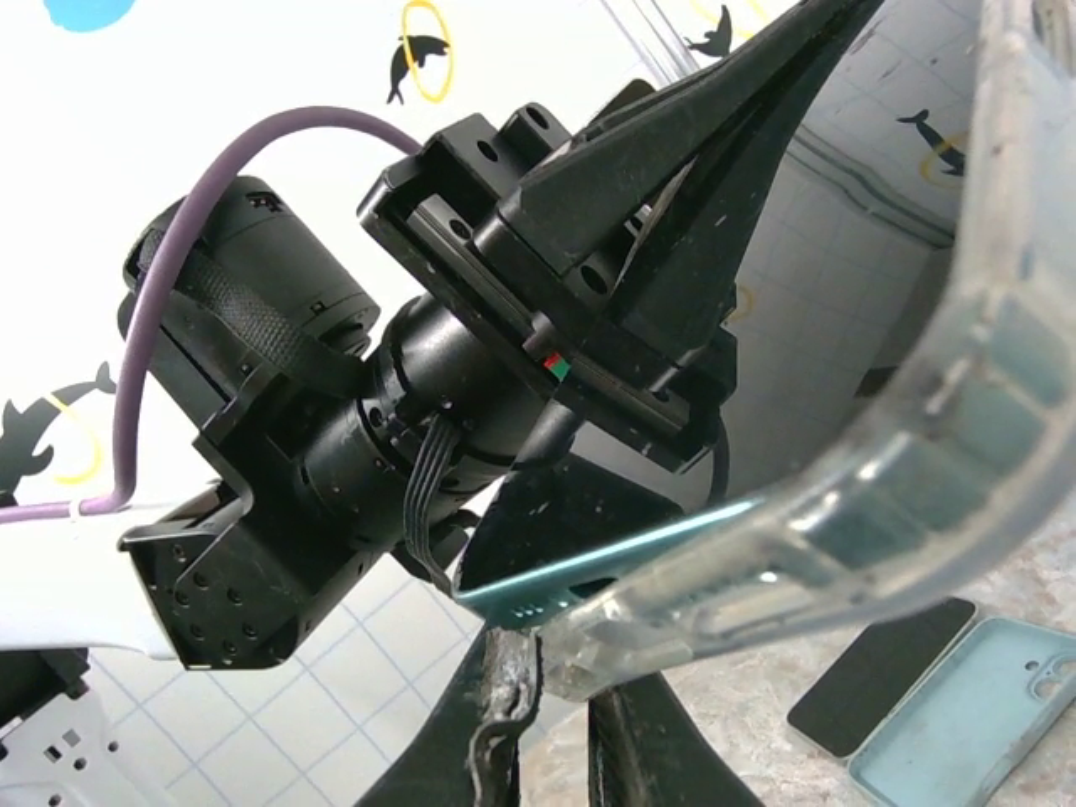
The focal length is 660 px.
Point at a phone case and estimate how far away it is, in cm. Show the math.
Position in the image: (972, 718)
Endpoints: (927, 677), (1021, 758)
Span in the image = sqrt((1021 - 927)^2 + (758 - 677)^2) = 124 px
Real span ≈ 7.1 cm
Depth = focal length * real span / span in the image = 660 * 7.1 / 124 = 37.8 cm
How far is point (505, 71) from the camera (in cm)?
74.4
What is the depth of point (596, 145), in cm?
12.9
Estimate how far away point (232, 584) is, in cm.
20.9
